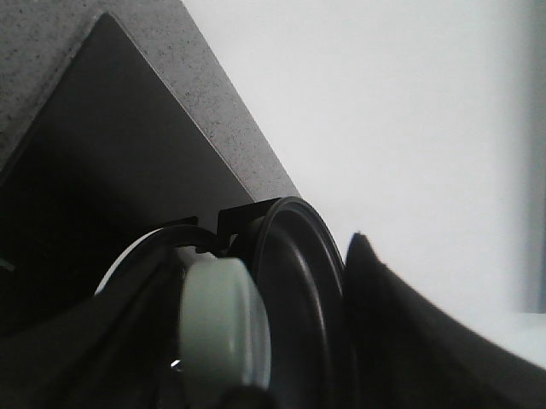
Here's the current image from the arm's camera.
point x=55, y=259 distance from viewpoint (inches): 7.6
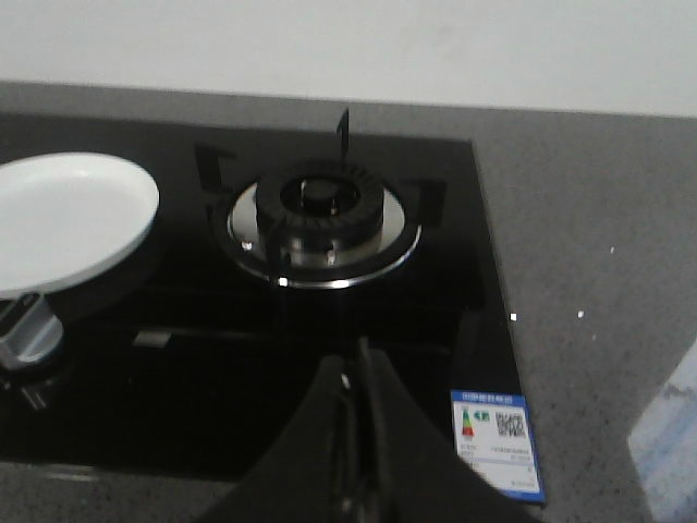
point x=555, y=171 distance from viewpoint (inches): 21.8
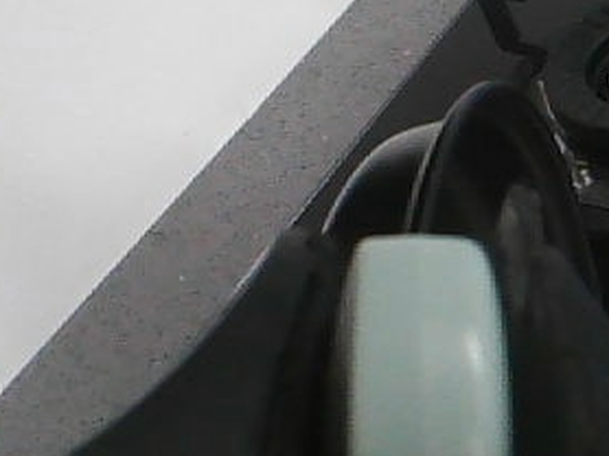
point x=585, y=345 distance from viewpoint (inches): 3.7
